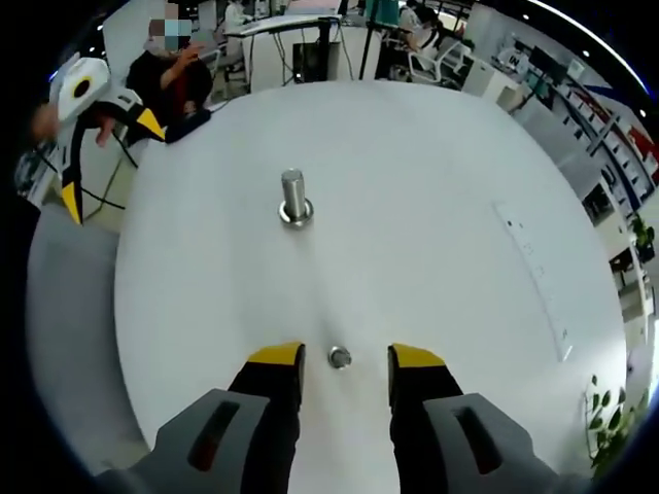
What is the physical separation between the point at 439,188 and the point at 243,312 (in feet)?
0.955

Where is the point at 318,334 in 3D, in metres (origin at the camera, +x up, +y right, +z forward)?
(-0.074, -0.017, 0.187)

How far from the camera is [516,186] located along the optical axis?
318 millimetres

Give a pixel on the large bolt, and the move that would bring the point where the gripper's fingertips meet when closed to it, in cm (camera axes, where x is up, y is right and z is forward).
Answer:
(296, 201), offset (10.9, -4.2, 7.1)

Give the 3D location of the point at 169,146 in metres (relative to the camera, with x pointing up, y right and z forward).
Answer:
(0.204, -0.324, 0.291)

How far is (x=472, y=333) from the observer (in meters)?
0.194

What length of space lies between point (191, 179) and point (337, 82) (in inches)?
16.03

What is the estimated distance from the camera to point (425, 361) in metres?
0.083

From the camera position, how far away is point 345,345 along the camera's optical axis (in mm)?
184

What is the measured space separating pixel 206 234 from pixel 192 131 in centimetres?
26.8

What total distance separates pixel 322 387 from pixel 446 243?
20.7 centimetres

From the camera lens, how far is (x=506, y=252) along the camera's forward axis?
0.244 m

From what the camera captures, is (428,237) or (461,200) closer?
(428,237)

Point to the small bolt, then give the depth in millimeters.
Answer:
(339,356), 178 millimeters

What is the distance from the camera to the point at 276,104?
35.1cm

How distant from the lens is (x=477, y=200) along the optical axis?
280 mm

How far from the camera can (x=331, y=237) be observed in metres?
0.230

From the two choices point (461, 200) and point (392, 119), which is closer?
point (461, 200)
